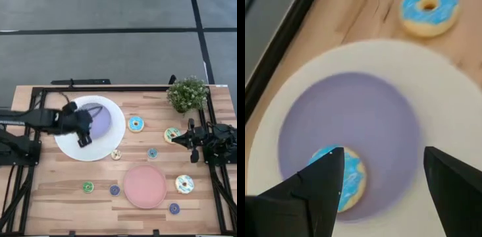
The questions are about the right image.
(1) what sideways move puts the gripper in line with the blue donut @ [352, 178]? (in centimetres) Just the number. Use signs: + is right.
Solution: -2.7
(2) need the TCP aimed at the blue donut @ [352, 178], camera frame up or down?
Solution: down
(3) how far is the lilac plate @ [352, 118] off the gripper centerline, left or right? (in centimetres) Just the number. Use signs: + is right.
Solution: -3.0
(4) how far is the lilac plate @ [352, 118] in front of gripper along the direction its pointing
(in centimetres) Just the number.
Solution: 18.7
